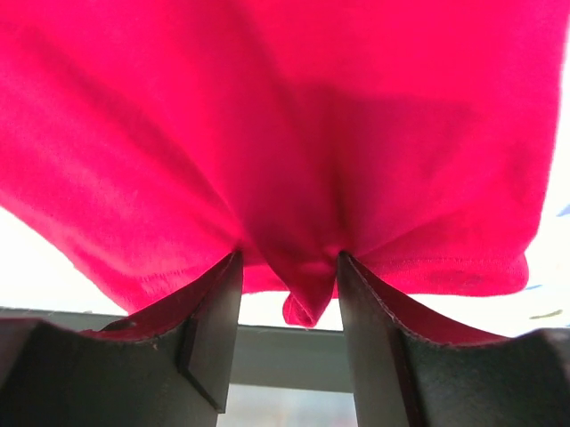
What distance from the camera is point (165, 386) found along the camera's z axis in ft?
0.200

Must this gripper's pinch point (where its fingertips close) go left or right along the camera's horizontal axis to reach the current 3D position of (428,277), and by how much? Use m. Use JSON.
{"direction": "right", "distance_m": 0.056}

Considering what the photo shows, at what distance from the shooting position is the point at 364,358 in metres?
0.094

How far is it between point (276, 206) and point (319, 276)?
0.041 m

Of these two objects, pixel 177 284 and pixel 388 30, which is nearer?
pixel 388 30

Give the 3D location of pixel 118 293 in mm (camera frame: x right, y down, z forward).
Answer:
(-82, 35, 165)

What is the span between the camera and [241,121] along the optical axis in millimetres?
104

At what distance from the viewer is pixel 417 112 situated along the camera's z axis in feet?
0.321

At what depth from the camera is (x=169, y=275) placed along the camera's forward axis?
0.503ft

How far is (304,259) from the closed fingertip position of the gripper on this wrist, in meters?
0.009

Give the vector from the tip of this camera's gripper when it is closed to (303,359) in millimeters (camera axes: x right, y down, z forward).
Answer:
(9, 84, 103)

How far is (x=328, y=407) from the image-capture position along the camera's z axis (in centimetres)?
34.9

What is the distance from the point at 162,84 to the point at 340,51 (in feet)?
0.164

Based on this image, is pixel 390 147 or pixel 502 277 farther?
pixel 502 277

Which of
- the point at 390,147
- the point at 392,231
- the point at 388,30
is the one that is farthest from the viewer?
the point at 392,231

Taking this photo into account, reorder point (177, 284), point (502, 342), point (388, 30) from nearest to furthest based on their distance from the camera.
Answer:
point (502, 342), point (388, 30), point (177, 284)

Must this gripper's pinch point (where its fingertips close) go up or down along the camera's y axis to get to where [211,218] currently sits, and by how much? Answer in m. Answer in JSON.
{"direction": "up", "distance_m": 0.018}

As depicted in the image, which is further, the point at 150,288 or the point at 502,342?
the point at 150,288

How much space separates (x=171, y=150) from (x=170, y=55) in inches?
1.27

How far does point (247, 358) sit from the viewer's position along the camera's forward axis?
0.259 m

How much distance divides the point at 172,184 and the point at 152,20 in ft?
0.179

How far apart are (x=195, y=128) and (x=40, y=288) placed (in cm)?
17.1

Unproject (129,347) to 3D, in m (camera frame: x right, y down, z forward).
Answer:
(-0.022, 0.018, 0.047)

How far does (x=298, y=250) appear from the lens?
0.140m

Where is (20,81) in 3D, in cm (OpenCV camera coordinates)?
(-7.7, -3.9, 9.8)

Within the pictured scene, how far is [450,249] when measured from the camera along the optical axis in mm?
130

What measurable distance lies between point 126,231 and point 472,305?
0.560 ft
